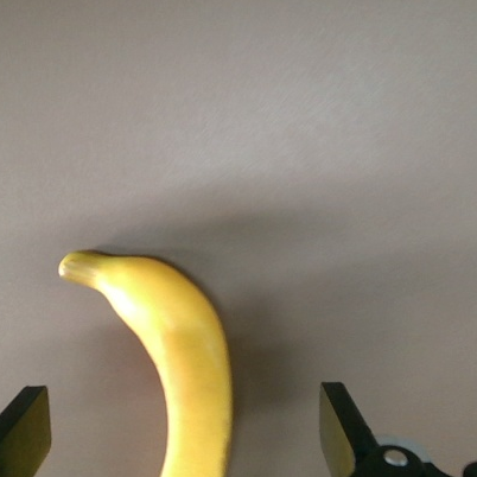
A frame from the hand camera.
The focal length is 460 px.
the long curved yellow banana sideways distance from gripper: 16 mm to the left.
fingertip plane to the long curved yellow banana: 68 mm.
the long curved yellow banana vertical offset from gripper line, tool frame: 13 mm up.
